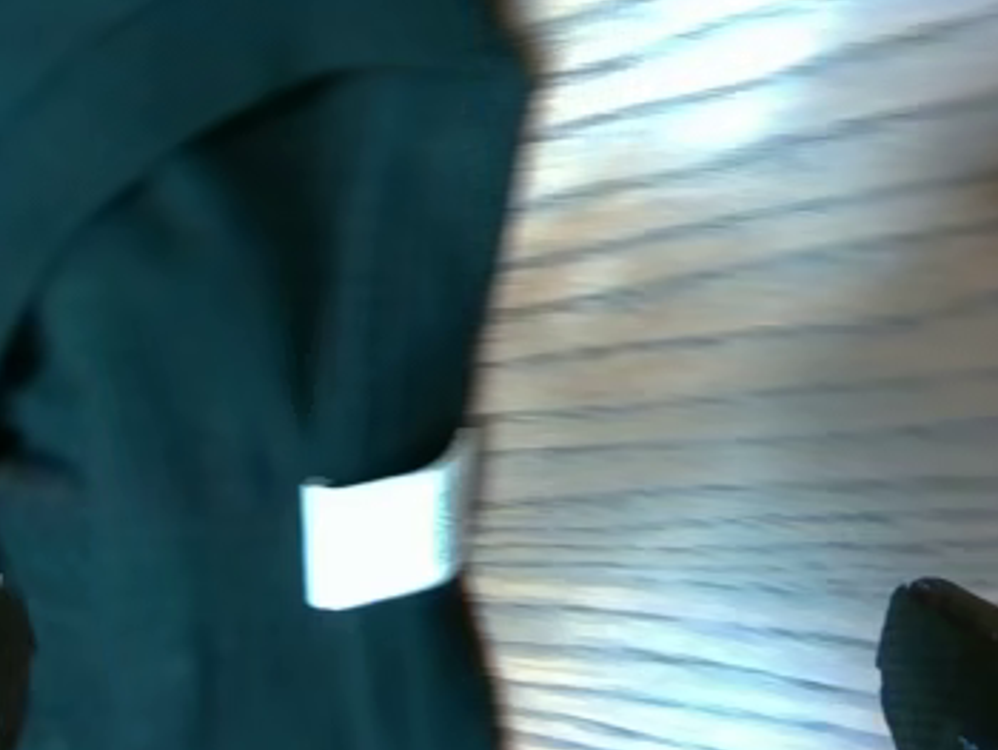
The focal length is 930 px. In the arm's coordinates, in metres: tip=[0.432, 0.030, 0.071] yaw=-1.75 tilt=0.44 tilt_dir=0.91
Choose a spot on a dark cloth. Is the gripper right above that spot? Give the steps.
Dark cloth: pixel (181, 252)
Going straight down, the gripper lands at: (624, 390)
Offset right in the image ≈ -0.083 m
Offset up in the image ≈ 0.022 m
Image right, in the arm's axes = (cos(yaw), sin(yaw)) = (cos(-1.75), sin(-1.75)) = (-0.178, -0.984)
Image up, in the arm's axes = (-sin(yaw), cos(yaw)) = (0.984, -0.178)
Move = offset right × image right + offset up × image up = -0.083 × (-0.178, -0.984) + 0.022 × (0.984, -0.178) = (0.036, 0.078) m
Target = tip + move = (0.432, 0.030) + (0.036, 0.078) = (0.468, 0.108) m
Length of the move = √(0.036² + 0.078²) = 0.086 m
Lined up (within 0.02 m)? 0.086 ≥ 0.02, so no
